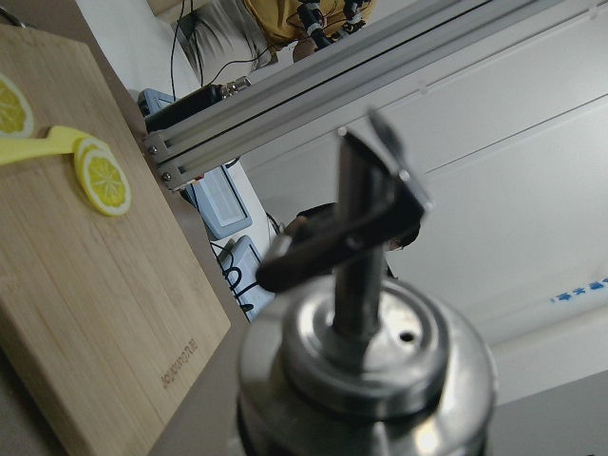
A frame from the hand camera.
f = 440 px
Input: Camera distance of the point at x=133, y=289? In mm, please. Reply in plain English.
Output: Estimated at 348 mm.
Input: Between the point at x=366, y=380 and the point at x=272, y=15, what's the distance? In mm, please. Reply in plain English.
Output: 1413 mm
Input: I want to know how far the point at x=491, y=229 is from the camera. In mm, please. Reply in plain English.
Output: About 2318 mm from the camera.
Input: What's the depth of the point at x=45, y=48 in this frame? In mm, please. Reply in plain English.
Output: Around 367 mm.
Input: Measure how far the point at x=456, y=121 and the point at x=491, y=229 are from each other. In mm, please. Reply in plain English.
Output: My estimate is 599 mm.
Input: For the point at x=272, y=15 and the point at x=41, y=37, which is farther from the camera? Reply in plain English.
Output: The point at x=272, y=15 is further.
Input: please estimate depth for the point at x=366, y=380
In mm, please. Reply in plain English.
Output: It's about 155 mm away.
